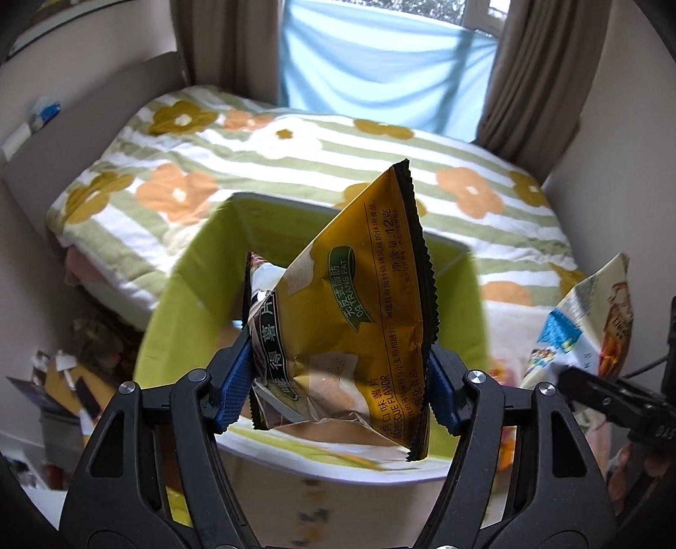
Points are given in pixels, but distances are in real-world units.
The straight-line distance between the spot at pixel [485, 349] and the spot at pixel [508, 195] is nine hundred thirty-seven millimetres.
From where the picture was taken, the spot at pixel [336, 66] is about one thousand ninety-eight millimetres away.
The straight-line distance between the spot at pixel [347, 288] and the spot at pixel [173, 254] is six hundred thirty-six millimetres.
The z-distance from the camera to the spot at pixel [485, 349] is two hundred eleven millimetres.
Measured from the camera, the spot at pixel [388, 128] is one thousand twenty-eight millimetres away.
In camera coordinates, the spot at pixel [347, 288] has a depth of eighty-six millimetres.
For the spot at pixel [508, 195] versus the spot at pixel [173, 254], the deeper object is the spot at pixel [508, 195].
